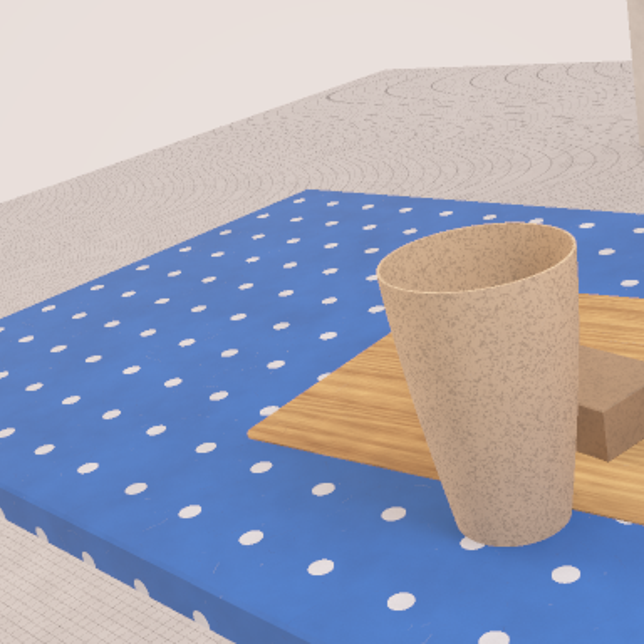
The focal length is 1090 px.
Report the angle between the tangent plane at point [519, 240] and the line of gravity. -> 3 deg
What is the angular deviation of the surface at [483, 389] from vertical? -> 6 deg
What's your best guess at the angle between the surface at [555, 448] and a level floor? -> 82 deg
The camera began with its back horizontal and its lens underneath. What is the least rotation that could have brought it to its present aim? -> 69 deg
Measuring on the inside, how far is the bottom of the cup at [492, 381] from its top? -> 12.8 cm
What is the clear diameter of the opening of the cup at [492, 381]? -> 8.4 cm
